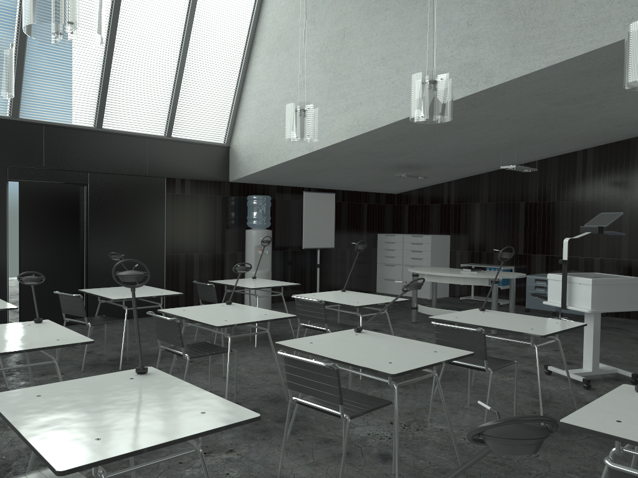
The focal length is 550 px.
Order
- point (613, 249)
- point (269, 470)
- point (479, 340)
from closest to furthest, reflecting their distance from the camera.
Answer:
point (269, 470), point (479, 340), point (613, 249)

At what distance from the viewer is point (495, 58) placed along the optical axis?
528 centimetres

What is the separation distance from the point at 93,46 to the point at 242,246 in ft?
19.8

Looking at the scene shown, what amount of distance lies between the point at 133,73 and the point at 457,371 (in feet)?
18.0

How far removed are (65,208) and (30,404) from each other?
5382mm

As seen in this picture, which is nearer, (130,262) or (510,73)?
(510,73)

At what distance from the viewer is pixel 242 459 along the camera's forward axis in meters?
3.18

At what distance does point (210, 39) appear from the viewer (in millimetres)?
7803

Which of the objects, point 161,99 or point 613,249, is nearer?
point 161,99

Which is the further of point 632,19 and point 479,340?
point 632,19

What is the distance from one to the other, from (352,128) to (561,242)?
432 centimetres

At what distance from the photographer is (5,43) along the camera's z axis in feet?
12.8

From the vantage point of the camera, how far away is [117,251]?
7441 mm

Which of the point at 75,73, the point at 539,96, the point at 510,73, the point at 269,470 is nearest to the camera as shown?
the point at 269,470

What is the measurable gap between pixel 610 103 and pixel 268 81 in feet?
14.4

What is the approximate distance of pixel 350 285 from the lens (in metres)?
10.5

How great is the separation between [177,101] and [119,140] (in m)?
0.98

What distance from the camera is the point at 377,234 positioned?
35.9 feet

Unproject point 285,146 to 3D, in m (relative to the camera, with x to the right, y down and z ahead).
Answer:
(-0.47, -1.27, 7.59)

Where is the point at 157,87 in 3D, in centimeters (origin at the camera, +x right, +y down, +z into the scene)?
(-221, -208, 757)

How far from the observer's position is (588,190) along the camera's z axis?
8.51 metres

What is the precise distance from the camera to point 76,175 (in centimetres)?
706

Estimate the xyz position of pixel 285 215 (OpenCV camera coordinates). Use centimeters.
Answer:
(-58, -40, 936)
